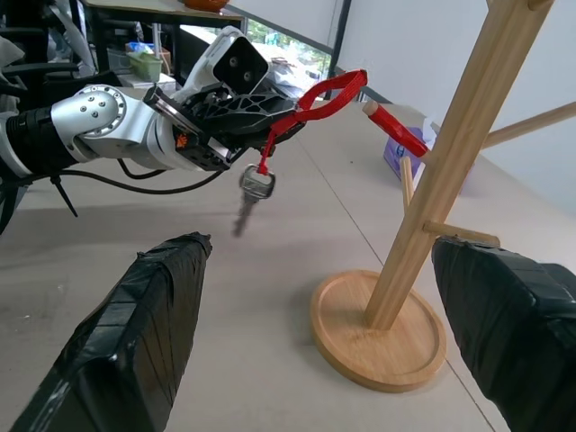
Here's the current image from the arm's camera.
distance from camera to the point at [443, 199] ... 23.4 centimeters
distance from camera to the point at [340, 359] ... 28.4 centimeters
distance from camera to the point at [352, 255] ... 40.4 centimeters
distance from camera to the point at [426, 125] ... 55.3 centimeters
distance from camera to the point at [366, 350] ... 29.6 centimeters
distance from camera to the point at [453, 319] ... 9.1 centimeters
